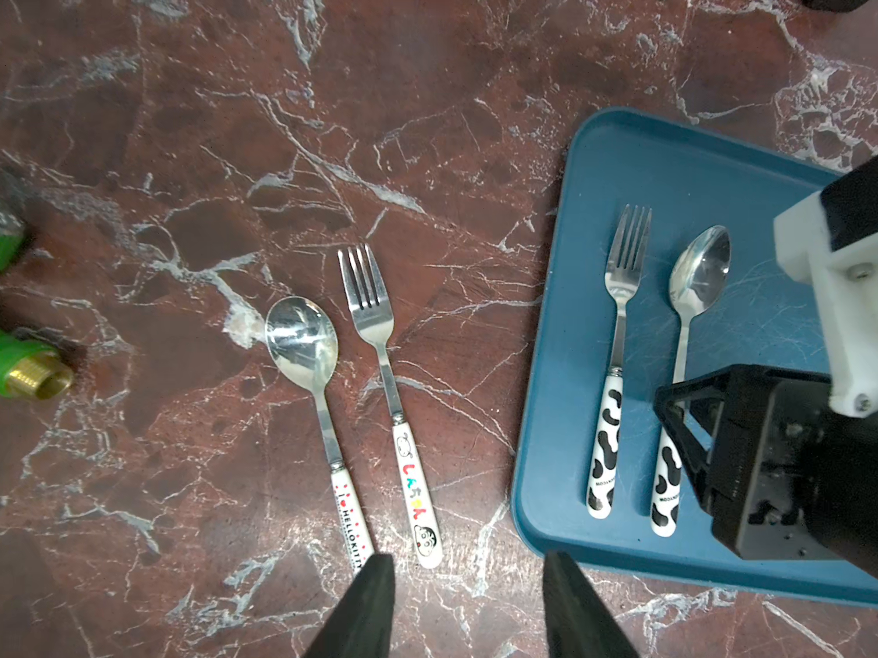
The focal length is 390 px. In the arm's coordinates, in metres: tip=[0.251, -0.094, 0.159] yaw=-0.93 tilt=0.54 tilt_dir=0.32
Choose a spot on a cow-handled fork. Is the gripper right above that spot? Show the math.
Cow-handled fork: at (626, 272)
Spot straight below the gripper: (423, 444)
Gap right in the image ≈ 0.129 m
Gap up in the image ≈ 0.101 m
Image right, in the arm's axes = (cos(yaw), sin(yaw)) = (cos(-0.93), sin(-0.93)) = (0.598, -0.802)
Image up, in the arm's axes = (-sin(yaw), cos(yaw)) = (0.802, 0.598)
Move = gap right · image right + gap up · image up = 0.129 · (0.598, -0.802) + 0.101 · (0.802, 0.598) = (0.158, -0.043) m
New position = tip + move = (0.251, -0.094) + (0.158, -0.043) = (0.409, -0.137) m
Distance to move = √(0.158² + (-0.043)²) = 0.164 m
Lined up (within 0.02 m)? 0.164 ≥ 0.02, so no
